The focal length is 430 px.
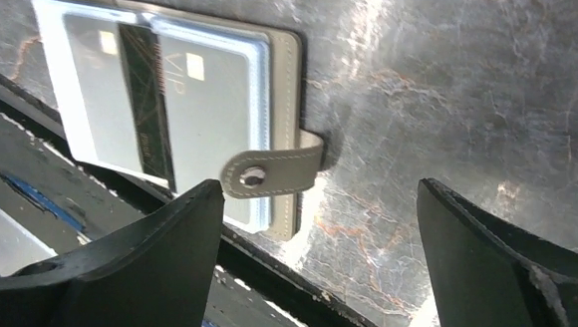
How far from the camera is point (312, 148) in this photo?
0.179 m

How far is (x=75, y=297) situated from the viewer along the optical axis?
0.212ft

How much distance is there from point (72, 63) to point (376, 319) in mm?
202

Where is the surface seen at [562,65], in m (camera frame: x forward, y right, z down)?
(0.120, 0.082, -0.029)

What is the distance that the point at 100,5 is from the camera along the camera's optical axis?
21.1cm

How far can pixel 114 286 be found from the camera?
0.249 ft

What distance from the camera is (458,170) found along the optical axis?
15.4 cm

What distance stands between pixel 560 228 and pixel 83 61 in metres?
0.228

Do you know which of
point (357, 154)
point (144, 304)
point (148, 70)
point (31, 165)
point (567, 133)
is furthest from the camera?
point (31, 165)

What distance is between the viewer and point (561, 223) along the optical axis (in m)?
0.142

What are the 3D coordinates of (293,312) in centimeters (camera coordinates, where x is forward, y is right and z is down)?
(25.0, 0.3, 8.4)

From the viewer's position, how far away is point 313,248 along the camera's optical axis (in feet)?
0.706

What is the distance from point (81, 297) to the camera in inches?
2.60

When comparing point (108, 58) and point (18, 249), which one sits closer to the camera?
point (108, 58)

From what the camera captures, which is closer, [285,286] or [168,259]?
[168,259]

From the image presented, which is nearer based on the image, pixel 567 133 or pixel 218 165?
pixel 567 133

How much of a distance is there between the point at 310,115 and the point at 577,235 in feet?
0.353

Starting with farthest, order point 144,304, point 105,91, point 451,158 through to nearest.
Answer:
point 105,91
point 451,158
point 144,304

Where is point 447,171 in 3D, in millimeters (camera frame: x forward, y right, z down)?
(156, 59, 3)

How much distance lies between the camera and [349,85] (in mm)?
163

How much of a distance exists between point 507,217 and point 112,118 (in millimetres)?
198

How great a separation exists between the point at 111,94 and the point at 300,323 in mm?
161

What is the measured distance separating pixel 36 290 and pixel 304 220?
0.519ft
